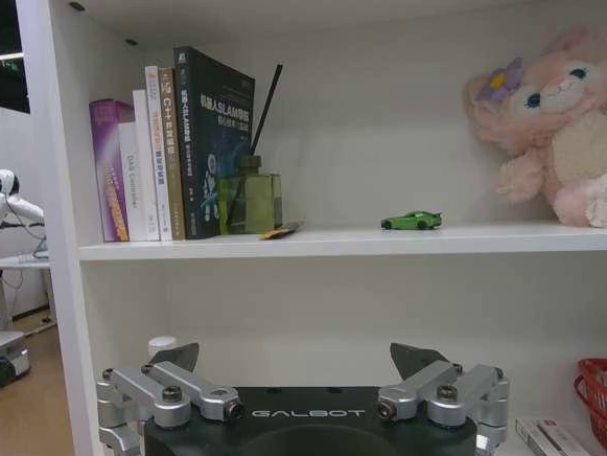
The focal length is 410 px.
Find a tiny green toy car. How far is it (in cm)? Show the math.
Pixel: (411, 220)
Edge pixels: (382, 220), (441, 220)
Size in the image = 441 - 382 = 59 px
Actual size ≈ 7.8 cm
Depth = focal length · actual size / size in the image = 410 · 7.8 / 59 = 54.2 cm
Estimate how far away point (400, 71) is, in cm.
66.6
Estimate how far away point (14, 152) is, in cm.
413.5
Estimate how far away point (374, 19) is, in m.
0.647
